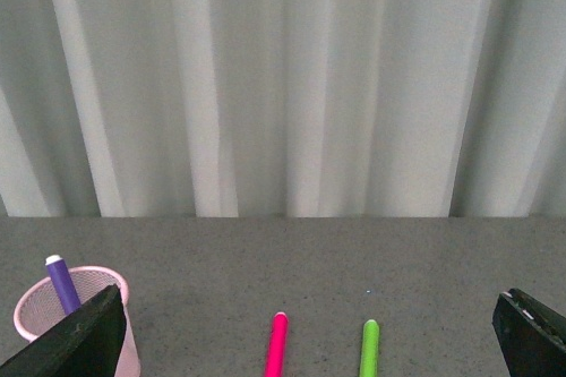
For alignment with the purple pen at (57,268), would you move the gripper left or right? Tell me briefly. Left, no doubt.
To line the hand up with the pink cup at (40,310), how far left or right, and how far up or down? Tell me briefly. Move the gripper 0.202 metres left and 0.206 metres down.
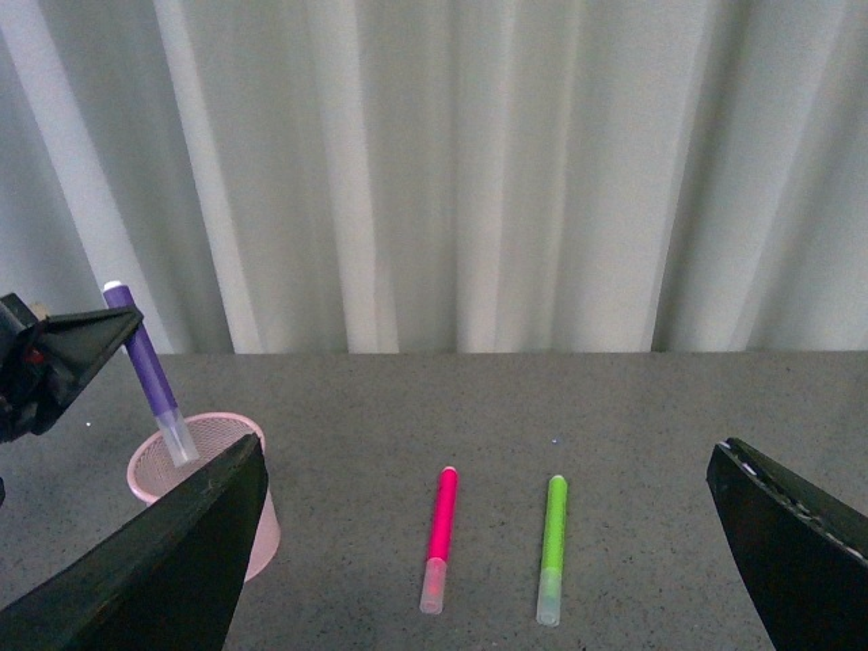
For alignment with the purple pen at (115,292), would you move the gripper left or right? Tell me briefly. Left, no doubt.
To line the hand up with the pink cup at (152,474), how far left or right, and how far up or down? Tell me briefly. Move the gripper 0.205 metres left and 0.204 metres down.
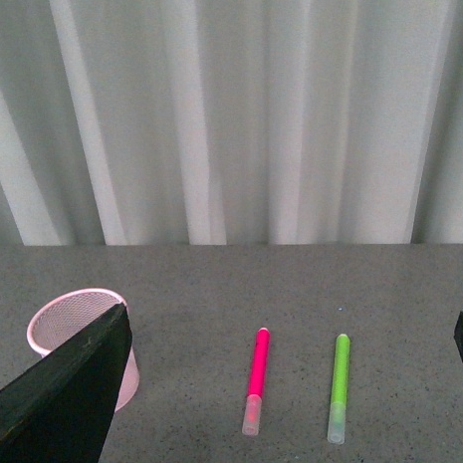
For alignment with the green pen at (341,360), would you move the gripper left or right? Tell me briefly. Right, no doubt.
To line the hand up with the pink pen at (259,362), how far left or right, and how far up or down? Tell me briefly. Move the gripper 0.003 metres left and 0.276 metres down.
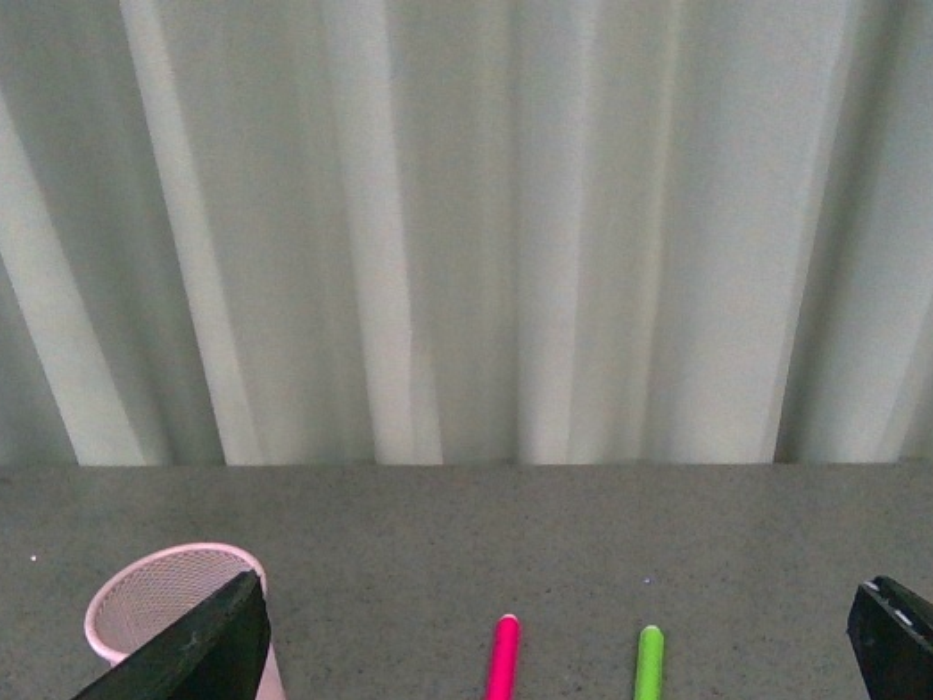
For alignment with the green pen at (650,668), would you move the gripper left or right? Tell me briefly. Right, no doubt.
To line the hand up with the pink pen at (502,670), how far left or right, and how far up or down? Tell me briefly. Move the gripper 0.000 metres left and 0.274 metres down.
